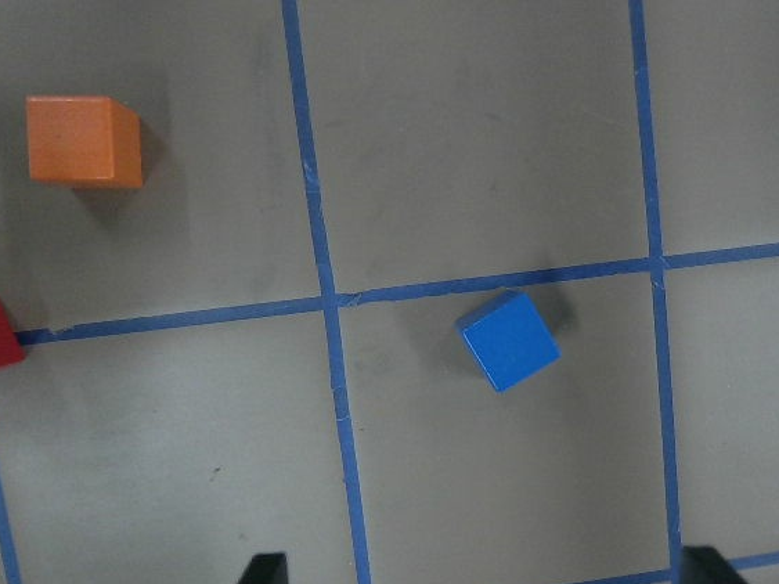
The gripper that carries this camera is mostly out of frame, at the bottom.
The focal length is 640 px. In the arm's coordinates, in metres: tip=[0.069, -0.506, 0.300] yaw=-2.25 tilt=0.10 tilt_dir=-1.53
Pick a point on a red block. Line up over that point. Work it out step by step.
Red block: pixel (3, 349)
Going straight down, the gripper lands at: (417, 394)
Offset right in the image ≈ -0.270 m
Offset up in the image ≈ 0.042 m
Image right, in the arm's axes = (cos(yaw), sin(yaw)) = (cos(-2.25), sin(-2.25)) = (-0.628, -0.778)
Image up, in the arm's axes = (-sin(yaw), cos(yaw)) = (0.778, -0.628)
Move = offset right × image right + offset up × image up = -0.270 × (-0.628, -0.778) + 0.042 × (0.778, -0.628) = (0.202, 0.184) m
Goal = tip + move = (0.069, -0.506) + (0.202, 0.184) = (0.271, -0.322) m
Distance to move = √(0.202² + 0.184²) = 0.273 m
Lined up already (within 0.02 m)? 0.273 ≥ 0.02, so no
